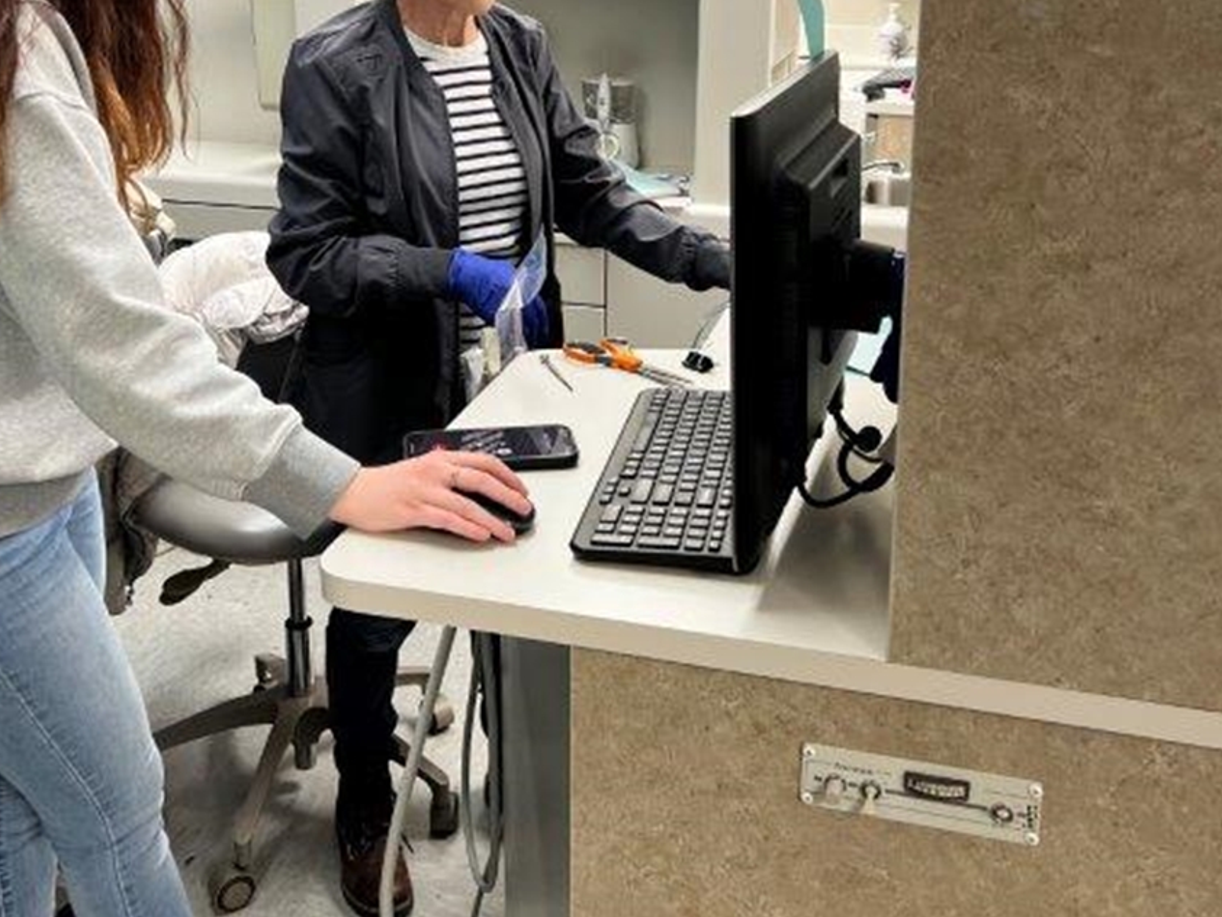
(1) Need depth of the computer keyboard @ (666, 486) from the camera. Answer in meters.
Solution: 1.450m
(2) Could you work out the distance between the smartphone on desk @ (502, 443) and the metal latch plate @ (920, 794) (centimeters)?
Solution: 47.7cm
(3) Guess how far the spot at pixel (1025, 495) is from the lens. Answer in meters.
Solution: 1.167m
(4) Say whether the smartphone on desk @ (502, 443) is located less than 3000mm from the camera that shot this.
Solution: Yes
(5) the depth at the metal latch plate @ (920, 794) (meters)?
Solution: 1.245m
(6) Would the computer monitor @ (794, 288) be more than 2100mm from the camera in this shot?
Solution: No
